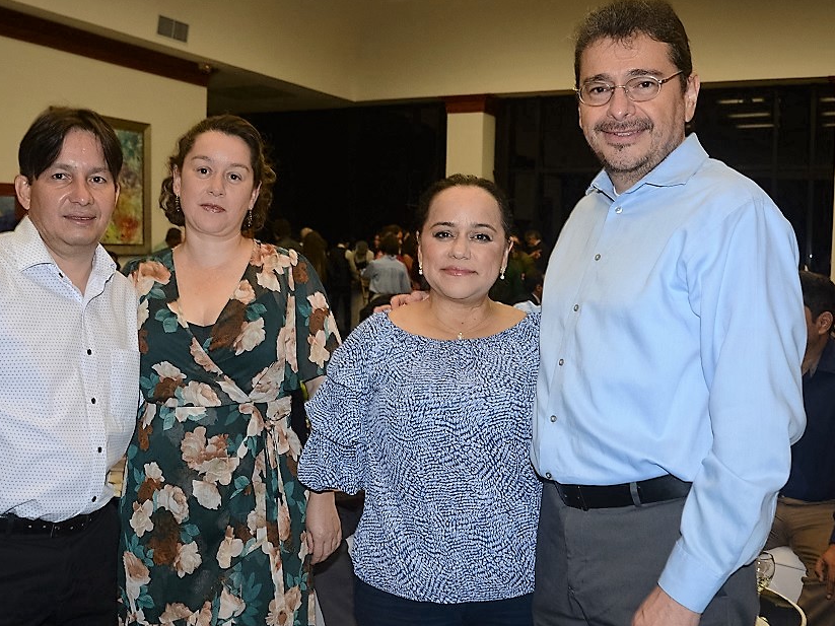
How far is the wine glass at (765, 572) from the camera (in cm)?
312.7
